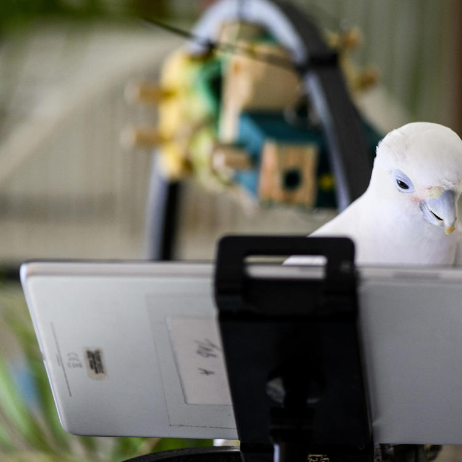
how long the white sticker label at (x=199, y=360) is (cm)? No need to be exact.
4
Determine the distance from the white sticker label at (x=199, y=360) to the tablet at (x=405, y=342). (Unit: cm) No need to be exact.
10
